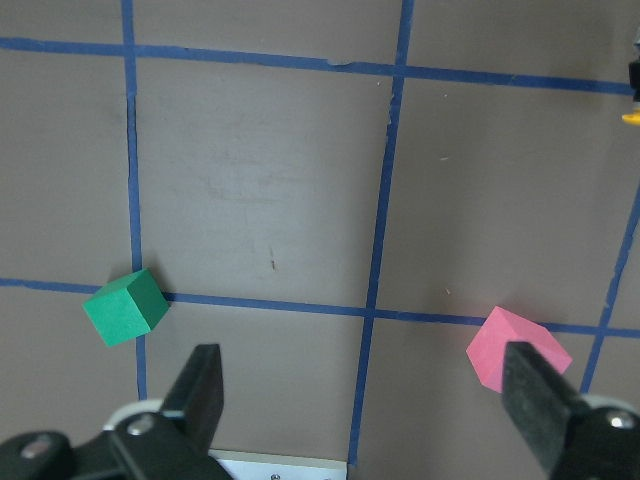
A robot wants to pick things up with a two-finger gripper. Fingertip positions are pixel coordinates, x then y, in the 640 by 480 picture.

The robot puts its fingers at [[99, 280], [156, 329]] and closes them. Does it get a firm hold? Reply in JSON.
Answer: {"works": true}

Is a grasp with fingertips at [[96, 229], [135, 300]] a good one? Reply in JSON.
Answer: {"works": false, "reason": "finger_hits_object"}

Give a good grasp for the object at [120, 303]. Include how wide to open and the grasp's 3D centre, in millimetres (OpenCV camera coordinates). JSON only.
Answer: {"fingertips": [[99, 267], [156, 339]], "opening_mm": 90, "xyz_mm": [-196, 65, 461]}

